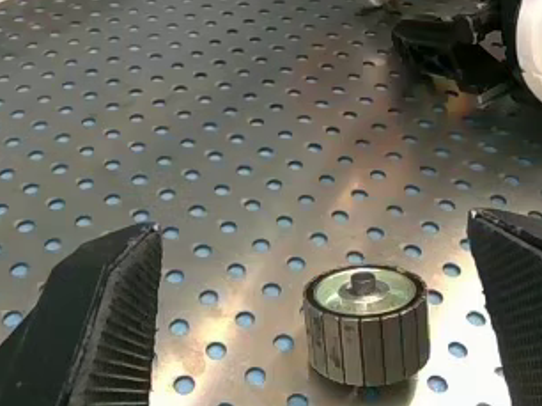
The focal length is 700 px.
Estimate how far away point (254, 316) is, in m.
0.227
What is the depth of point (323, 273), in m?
0.220
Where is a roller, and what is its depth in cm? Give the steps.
Pixel: (367, 325)
Edges: (305, 327), (427, 327)
Size in pixels = 427 − 305 = 122 px
Physical size ≈ 3.5 cm
Depth = focal length × physical size / size in pixels = 700 × 3.5 / 122 = 20.1 cm
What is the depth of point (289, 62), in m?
0.358
